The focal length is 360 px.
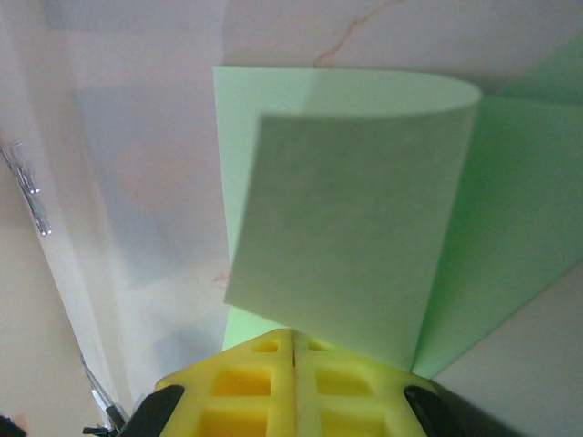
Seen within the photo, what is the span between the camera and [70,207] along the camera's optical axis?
29.4cm

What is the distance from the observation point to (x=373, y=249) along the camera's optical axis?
0.063m

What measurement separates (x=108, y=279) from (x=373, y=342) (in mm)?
242

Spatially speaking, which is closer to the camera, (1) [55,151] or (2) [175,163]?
(2) [175,163]

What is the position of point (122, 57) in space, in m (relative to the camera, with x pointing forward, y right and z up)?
(0.127, -0.060, 0.058)

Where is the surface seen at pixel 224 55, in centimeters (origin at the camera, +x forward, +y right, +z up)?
(8.4, -1.5, 3.8)

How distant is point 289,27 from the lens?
6.7cm

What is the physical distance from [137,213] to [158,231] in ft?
0.072

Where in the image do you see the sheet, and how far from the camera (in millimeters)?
(346, 236), 65 millimeters

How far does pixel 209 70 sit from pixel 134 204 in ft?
0.317

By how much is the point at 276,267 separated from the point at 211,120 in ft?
0.144

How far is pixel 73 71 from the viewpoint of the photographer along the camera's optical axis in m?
0.176

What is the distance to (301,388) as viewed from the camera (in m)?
0.063

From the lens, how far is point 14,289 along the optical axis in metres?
0.604

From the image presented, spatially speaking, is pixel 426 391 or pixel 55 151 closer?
pixel 426 391

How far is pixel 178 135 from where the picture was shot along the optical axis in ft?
0.368

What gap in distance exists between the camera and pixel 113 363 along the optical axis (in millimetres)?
379

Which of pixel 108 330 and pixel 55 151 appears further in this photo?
pixel 108 330
